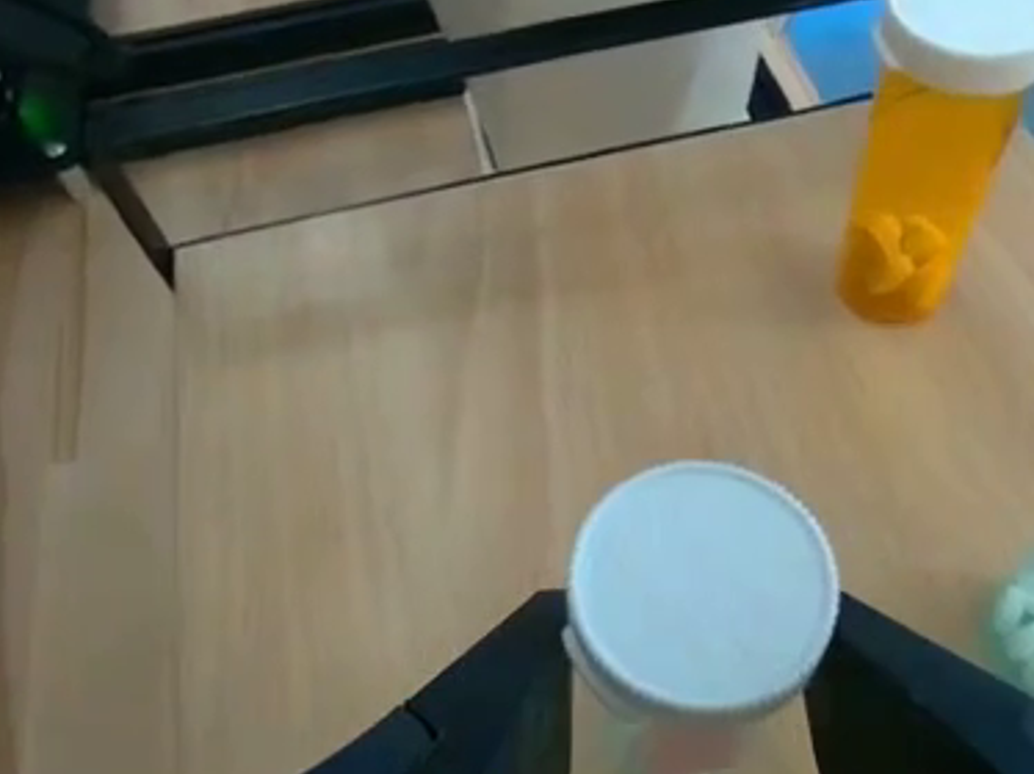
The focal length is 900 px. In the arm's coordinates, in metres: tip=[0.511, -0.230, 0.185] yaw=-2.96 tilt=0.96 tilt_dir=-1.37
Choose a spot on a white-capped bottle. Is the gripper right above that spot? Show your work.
White-capped bottle: pixel (700, 592)
Going straight down, the gripper lands at: (702, 622)
Error right in the image ≈ -0.002 m
Error up in the image ≈ -0.007 m (as if seen from straight overhead; perspective puts the point's pixel above the landing spot)
Image right, in the arm's axes = (cos(yaw), sin(yaw)) = (cos(-2.96), sin(-2.96)) = (-0.984, -0.181)
Image up, in the arm's axes = (-sin(yaw), cos(yaw)) = (0.181, -0.984)
Move = error right × image right + error up × image up = -0.002 × (-0.984, -0.181) + (-0.007) × (0.181, -0.984) = (0.001, 0.007) m
New position = tip + move = (0.511, -0.230) + (0.001, 0.007) = (0.512, -0.223) m
Distance to move = √(0.001² + 0.007²) = 0.007 m
Lined up (within 0.02 m)? 0.007 < 0.02, so yes
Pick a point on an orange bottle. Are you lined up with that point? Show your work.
Orange bottle: pixel (924, 142)
Going straight down, the gripper lands at: (702, 622)
Error right in the image ≈ 0.040 m
Error up in the image ≈ 0.079 m
Image right, in the arm's axes = (cos(yaw), sin(yaw)) = (cos(-2.96), sin(-2.96)) = (-0.984, -0.181)
Image up, in the arm's axes = (-sin(yaw), cos(yaw)) = (0.181, -0.984)
Move = error right × image right + error up × image up = 0.040 × (-0.984, -0.181) + 0.079 × (0.181, -0.984) = (-0.025, -0.085) m
New position = tip + move = (0.511, -0.230) + (-0.025, -0.085) = (0.486, -0.315) m
Distance to move = √((-0.025)² + (-0.085)²) = 0.089 m
Lined up (within 0.02 m)? 0.089 ≥ 0.02, so no
